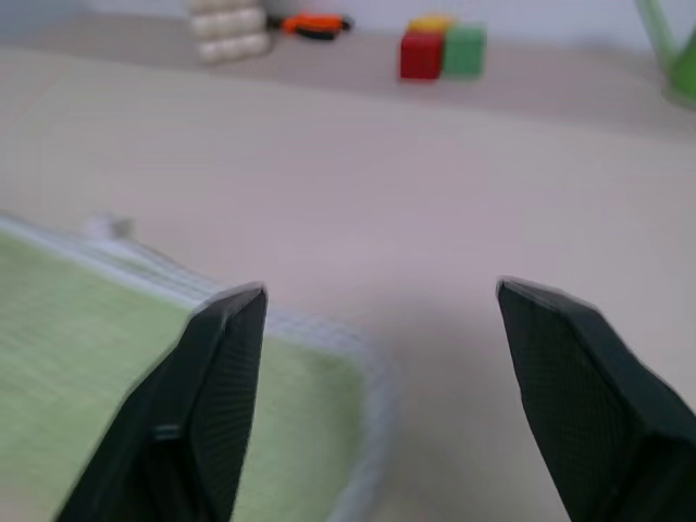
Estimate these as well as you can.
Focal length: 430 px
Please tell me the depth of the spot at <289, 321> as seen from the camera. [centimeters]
~20.3 cm
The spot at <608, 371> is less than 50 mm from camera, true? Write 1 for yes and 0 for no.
0
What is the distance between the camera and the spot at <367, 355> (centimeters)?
~18.3 cm
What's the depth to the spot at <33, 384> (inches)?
~7.9 in
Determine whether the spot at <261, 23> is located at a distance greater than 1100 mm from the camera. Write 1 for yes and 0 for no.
0
